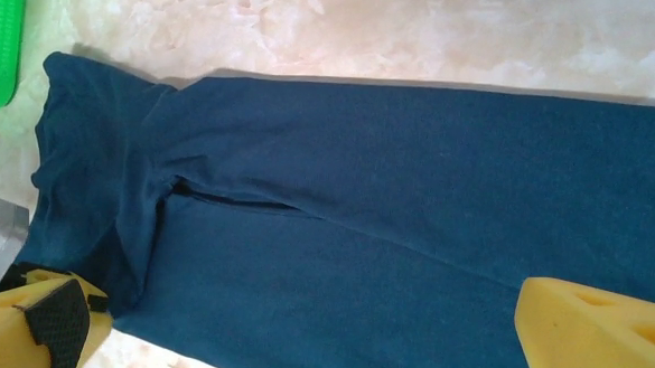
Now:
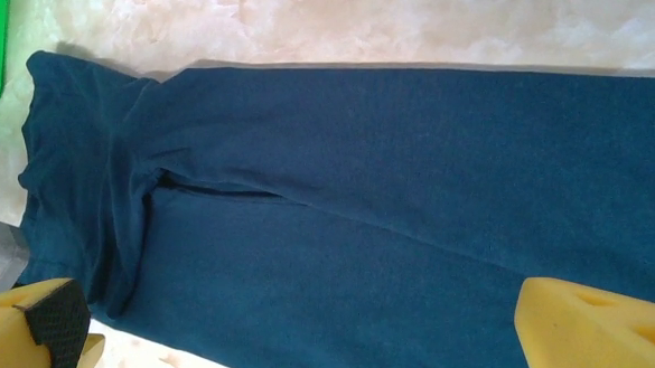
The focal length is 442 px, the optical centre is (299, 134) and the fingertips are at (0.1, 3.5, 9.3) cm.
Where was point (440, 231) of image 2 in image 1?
[460, 251]
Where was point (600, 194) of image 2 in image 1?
[623, 221]
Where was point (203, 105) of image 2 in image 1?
[220, 114]
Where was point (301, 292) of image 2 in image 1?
[316, 305]
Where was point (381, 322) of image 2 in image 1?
[396, 339]
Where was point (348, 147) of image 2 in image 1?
[368, 162]
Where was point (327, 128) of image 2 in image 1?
[347, 142]
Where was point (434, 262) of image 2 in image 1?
[452, 282]
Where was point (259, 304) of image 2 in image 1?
[272, 316]
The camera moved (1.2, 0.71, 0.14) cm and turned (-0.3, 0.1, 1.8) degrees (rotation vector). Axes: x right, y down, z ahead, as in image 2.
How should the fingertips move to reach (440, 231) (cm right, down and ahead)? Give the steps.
Match in image 1: (460, 251)
Lens distortion: small
Corrected for the turn = (460, 251) rotated by (0.3, -0.1, -1.8) degrees = (462, 243)
Shift in x = 462 - 440 = 22 px
Pixels from centre = 462 - 299 = 163 px
Depth = (focal length · move right - pixels from centre · move ahead) / shift = (442 · 1.2 - 163 · 0.14) / 22 = (530.4 - 22.82) / 22 = 507.58 / 22 = 23.1 cm
Right of the camera = (x - centre x) · depth / focal length = (440 - 299) · 23.1 / 442 = 7.4 cm
Down from the camera = (y - centre y) · depth / focal length = (231 - 134) · 23.1 / 442 = 5.1 cm
Offset = (right, down, depth) - fingertips = (7.4, 5.1, 23.1) - (0.1, 3.5, 9.3) = (7.3, 1.6, 13.8) cm
If I closed now, would that point be between the fingertips? no
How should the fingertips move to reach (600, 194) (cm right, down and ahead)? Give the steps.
Match in image 1: (623, 221)
Lens distortion: small
Corrected for the turn = (623, 221) rotated by (0.3, -0.1, -1.8) degrees = (624, 208)
Shift in x = 624 - 600 = 24 px
Pixels from centre = 624 - 299 = 325 px
Depth = (focal length · move right - pixels from centre · move ahead) / shift = (442 · 1.2 - 325 · 0.14) / 24 = (530.4 - 45.5) / 24 = 484.9 / 24 = 20.2 cm
Right of the camera ≈ 14.0 cm
Down from the camera ≈ 2.8 cm
Offset = (right, down, depth) - fingertips = (14.0, 2.8, 20.2) - (0.1, 3.5, 9.3) = (13.9, -0.7, 10.9) cm
If I closed now, would that point be between the fingertips? no
